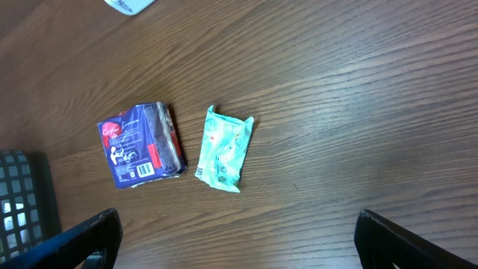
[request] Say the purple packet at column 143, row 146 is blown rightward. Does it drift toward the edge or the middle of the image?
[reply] the middle
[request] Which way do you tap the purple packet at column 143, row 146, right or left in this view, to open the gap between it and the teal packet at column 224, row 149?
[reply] left
